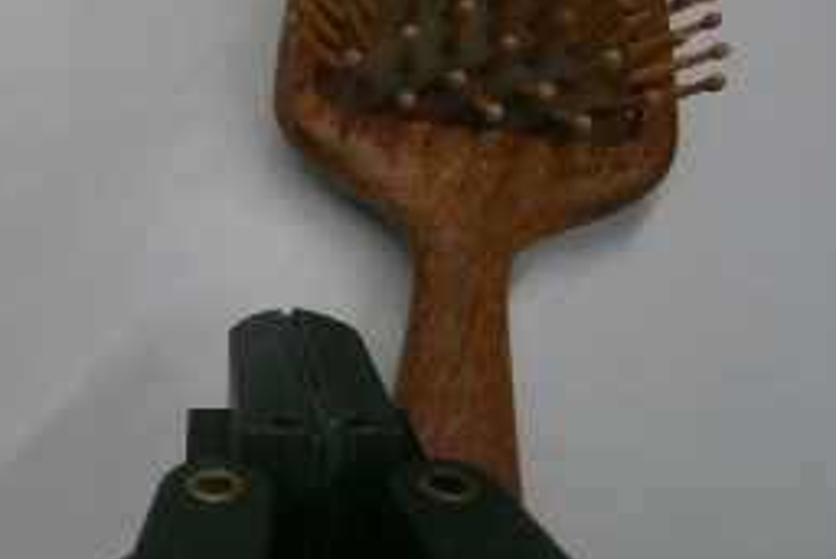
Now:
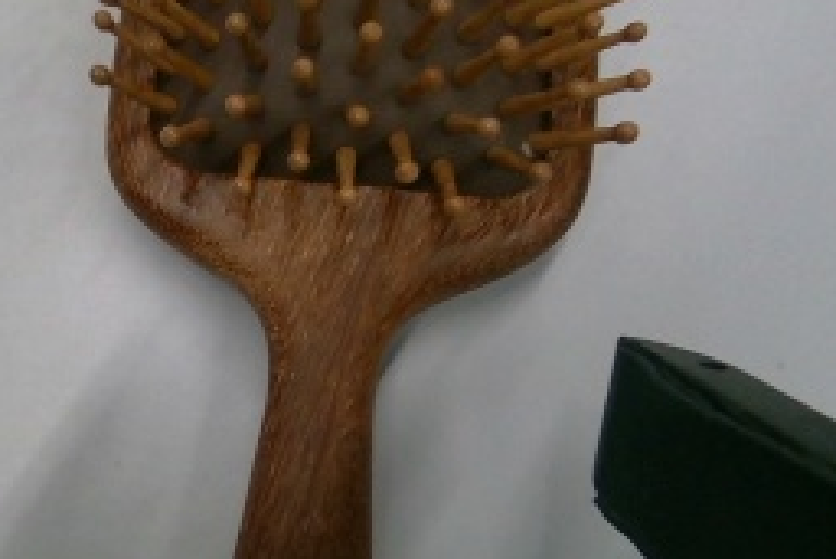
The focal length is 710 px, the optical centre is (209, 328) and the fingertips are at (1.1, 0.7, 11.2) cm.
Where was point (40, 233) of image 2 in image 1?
[200, 178]
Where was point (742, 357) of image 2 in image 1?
[820, 308]
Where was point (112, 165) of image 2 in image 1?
[279, 108]
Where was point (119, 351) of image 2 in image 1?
[268, 270]
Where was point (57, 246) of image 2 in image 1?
[214, 189]
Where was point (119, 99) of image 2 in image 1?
[287, 60]
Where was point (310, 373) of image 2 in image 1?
[456, 264]
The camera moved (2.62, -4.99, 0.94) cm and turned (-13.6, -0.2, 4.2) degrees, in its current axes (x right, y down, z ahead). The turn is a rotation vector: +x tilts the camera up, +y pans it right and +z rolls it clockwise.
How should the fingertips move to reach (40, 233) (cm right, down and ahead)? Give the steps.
Same point in image 1: (200, 178)
Lens distortion: small
Corrected for the turn = (200, 178) rotated by (13.6, 0.2, -4.2) degrees = (183, -10)
Disparity in y = -10 - 233 = -243 px
Pixels from centre = -10 - 328 = -338 px
Depth = (focal length × move down - pixels from centre × move ahead) / disparity = (710 × (-4.99) - (-338) × 0.94) / (-243) = (-3542.9 - (-317.72)) / (-243) = -3225.18 / (-243) = 13.3 cm
Right of the camera = (x - centre x) × depth / focal length = (40 - 209) × 13.3 / 710 = -3.2 cm
Down from the camera = (y - centre y) × depth / focal length = (233 - 328) × 13.3 / 710 = -1.8 cm
From the fingertips = (right, down, depth) - fingertips = (-3.2, -1.8, 13.3) - (1.1, 0.7, 11.2) = (-4.3, -2.5, 2.1) cm
Between the fingers? no
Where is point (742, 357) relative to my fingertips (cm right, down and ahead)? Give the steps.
Same point in image 1: (820, 308)
Lens distortion: small
Corrected for the turn = (820, 308) rotated by (13.6, 0.2, -4.2) degrees = (842, 87)
Disparity in y = 87 - 357 = -270 px
Pixels from centre = 87 - 328 = -241 px
Depth = (focal length × move down - pixels from centre × move ahead) / disparity = (710 × (-4.99) - (-241) × 0.94) / (-270) = (-3542.9 - (-226.54)) / (-270) = -3316.36 / (-270) = 12.3 cm
Right of the camera ≈ 9.4 cm
Down from the camera ≈ 0.5 cm
From the fingertips = (right, down, depth) - fingertips = (9.4, 0.5, 12.3) - (1.1, 0.7, 11.2) = (8.3, -0.2, 1.1) cm
Between the fingers? no
